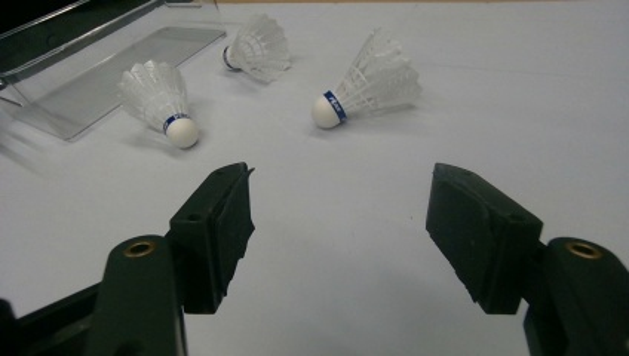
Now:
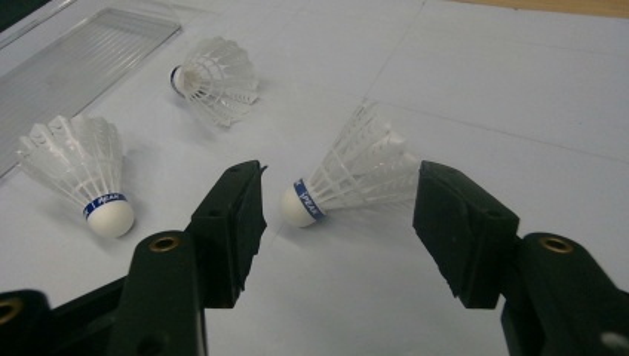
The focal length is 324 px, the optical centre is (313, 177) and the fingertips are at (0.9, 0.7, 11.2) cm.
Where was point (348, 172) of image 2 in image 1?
[368, 83]
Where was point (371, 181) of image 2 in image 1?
[386, 89]
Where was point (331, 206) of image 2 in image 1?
[353, 111]
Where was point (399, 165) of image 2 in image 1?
[406, 77]
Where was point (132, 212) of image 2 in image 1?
[196, 131]
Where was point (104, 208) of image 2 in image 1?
[177, 123]
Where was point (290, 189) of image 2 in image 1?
[321, 97]
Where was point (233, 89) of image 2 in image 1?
[271, 61]
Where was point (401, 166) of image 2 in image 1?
[407, 78]
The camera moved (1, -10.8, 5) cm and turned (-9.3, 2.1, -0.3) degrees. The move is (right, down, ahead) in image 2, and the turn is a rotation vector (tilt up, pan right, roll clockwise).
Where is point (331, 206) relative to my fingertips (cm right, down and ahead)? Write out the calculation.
Match in image 1: (353, 111)
Lens distortion: small
Corrected for the turn = (353, 111) rotated by (9.3, -2.1, 0.3) degrees = (343, 54)
Parallax in y = 54 - 206 = -152 px
Pixels from centre = 54 - 177 = -123 px
Depth = (focal length × move down - pixels from centre × move ahead) / parallax = (324 × (-10.8) - (-123) × 5) / (-152) = (-3499.2 - (-615)) / (-152) = -2884.2 / (-152) = 19.0 cm
Right of the camera = (x - centre x) × depth / focal length = (331 - 313) × 19.0 / 324 = 1.1 cm
Down from the camera = (y - centre y) × depth / focal length = (206 - 177) × 19.0 / 324 = 1.7 cm
From the fingertips = (right, down, depth) - fingertips = (1.1, 1.7, 19.0) - (0.9, 0.7, 11.2) = (0.2, 1.0, 7.8) cm
Between the fingers? no
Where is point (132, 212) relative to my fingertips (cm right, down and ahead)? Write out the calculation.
Match in image 1: (196, 131)
Lens distortion: small
Corrected for the turn = (196, 131) rotated by (9.3, -2.1, 0.3) degrees = (178, 74)
Parallax in y = 74 - 212 = -138 px
Pixels from centre = 74 - 177 = -103 px
Depth = (focal length × move down - pixels from centre × move ahead) / parallax = (324 × (-10.8) - (-103) × 5) / (-138) = (-3499.2 - (-515)) / (-138) = -2984.2 / (-138) = 21.6 cm
Right of the camera = (x - centre x) × depth / focal length = (132 - 313) × 21.6 / 324 = -12.1 cm
Down from the camera = (y - centre y) × depth / focal length = (212 - 177) × 21.6 / 324 = 2.3 cm
From the fingertips = (right, down, depth) - fingertips = (-12.1, 2.3, 21.6) - (0.9, 0.7, 11.2) = (-13.0, 1.6, 10.4) cm
Between the fingers? no
